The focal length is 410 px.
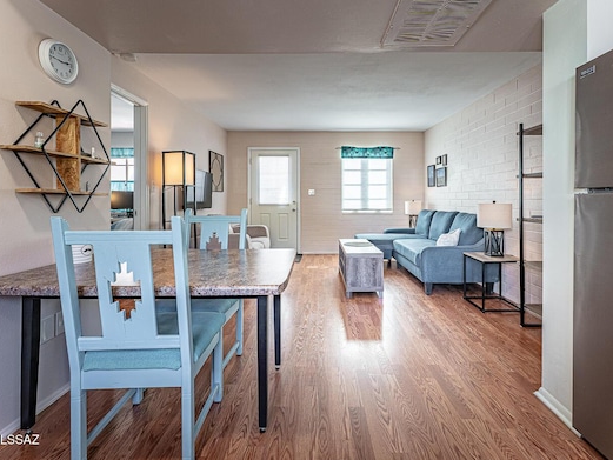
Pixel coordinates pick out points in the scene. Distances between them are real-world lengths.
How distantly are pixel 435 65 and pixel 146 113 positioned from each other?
114 inches

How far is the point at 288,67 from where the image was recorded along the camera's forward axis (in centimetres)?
393

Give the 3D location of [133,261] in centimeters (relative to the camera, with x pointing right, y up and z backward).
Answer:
(-59, -11, -143)

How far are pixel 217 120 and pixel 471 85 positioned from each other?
385 centimetres

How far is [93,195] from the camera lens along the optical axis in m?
2.52

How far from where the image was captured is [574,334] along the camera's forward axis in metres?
1.75

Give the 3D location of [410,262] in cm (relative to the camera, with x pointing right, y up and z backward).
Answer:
(131, -42, -517)

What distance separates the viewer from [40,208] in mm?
2094

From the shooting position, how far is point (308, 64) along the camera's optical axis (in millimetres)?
3828

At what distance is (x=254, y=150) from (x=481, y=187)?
4.23 meters

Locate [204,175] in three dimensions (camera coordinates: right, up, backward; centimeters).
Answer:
(-141, 75, -578)

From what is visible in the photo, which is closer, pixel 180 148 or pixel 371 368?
pixel 371 368

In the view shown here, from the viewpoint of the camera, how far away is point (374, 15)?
216 cm

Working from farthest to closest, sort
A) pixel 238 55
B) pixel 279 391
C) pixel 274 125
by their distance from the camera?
pixel 274 125 → pixel 238 55 → pixel 279 391

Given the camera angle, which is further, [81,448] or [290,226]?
[290,226]

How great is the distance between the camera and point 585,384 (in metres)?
1.67

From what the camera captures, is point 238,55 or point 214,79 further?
point 214,79

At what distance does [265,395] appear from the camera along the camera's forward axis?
1.81m

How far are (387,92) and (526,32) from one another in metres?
2.58

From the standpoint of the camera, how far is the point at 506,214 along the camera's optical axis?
382 cm

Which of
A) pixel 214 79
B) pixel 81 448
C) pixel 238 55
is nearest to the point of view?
pixel 81 448

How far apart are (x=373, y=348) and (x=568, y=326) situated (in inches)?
51.0

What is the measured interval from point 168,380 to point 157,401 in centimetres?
75
